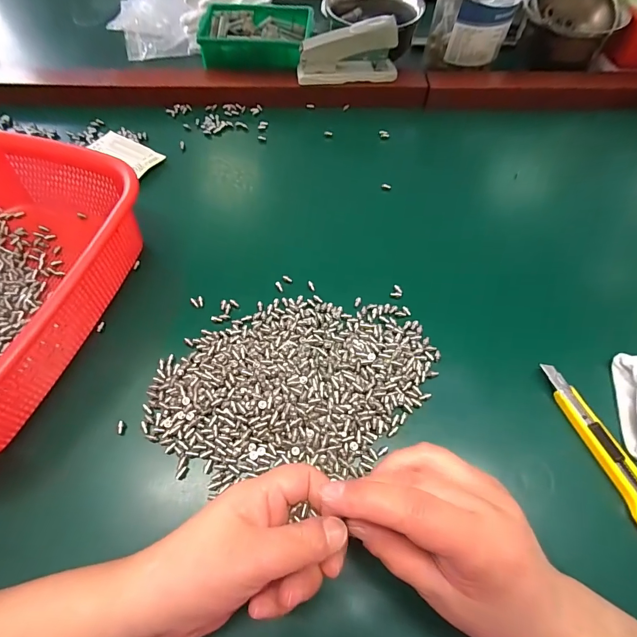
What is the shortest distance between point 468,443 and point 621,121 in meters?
0.494

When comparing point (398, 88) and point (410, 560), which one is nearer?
point (410, 560)

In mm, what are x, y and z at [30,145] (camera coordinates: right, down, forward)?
(-274, -163, 338)

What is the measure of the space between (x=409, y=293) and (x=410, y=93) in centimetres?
26.4

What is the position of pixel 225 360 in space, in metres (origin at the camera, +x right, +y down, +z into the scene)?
(-0.077, 0.036, 0.288)

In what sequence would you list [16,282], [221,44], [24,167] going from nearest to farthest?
[16,282], [24,167], [221,44]

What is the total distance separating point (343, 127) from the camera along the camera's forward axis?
513mm

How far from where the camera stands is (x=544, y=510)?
1.329 feet

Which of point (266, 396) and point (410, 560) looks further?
point (266, 396)

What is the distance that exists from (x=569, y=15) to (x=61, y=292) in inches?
28.48

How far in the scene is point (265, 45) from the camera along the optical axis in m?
0.485

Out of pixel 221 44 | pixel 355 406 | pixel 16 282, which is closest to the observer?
pixel 355 406

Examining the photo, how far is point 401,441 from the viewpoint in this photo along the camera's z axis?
1.736ft

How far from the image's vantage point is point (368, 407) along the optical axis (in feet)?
0.892

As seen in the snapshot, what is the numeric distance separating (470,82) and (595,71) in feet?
0.534

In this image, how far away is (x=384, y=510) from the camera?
15.3cm

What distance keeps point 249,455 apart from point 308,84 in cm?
46.0

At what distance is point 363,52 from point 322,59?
5.1 cm

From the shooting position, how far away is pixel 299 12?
0.523m

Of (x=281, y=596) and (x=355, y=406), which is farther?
(x=355, y=406)

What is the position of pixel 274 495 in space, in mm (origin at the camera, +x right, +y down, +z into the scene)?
(-25, 103, 195)

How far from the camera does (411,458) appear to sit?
0.632 ft

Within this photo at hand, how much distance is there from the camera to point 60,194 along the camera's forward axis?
37.2 cm
